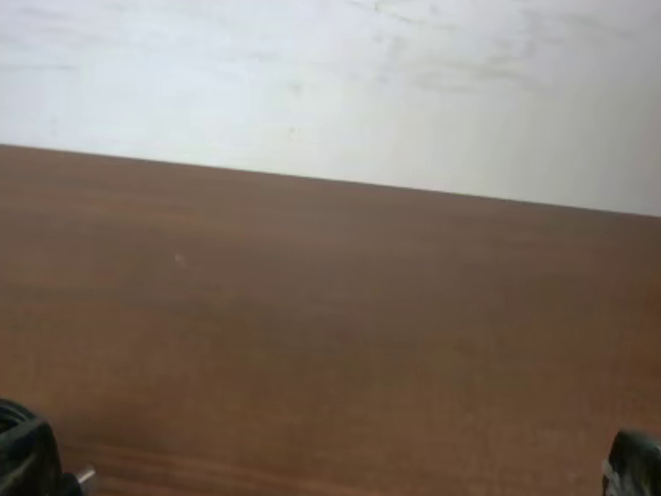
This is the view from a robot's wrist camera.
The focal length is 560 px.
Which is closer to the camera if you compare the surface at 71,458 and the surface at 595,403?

the surface at 71,458

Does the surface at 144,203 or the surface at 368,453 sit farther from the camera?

the surface at 144,203

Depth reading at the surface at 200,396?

about 33.3 centimeters

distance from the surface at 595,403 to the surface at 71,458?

about 30.9 centimeters

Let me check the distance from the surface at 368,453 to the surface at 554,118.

about 41.9 centimeters

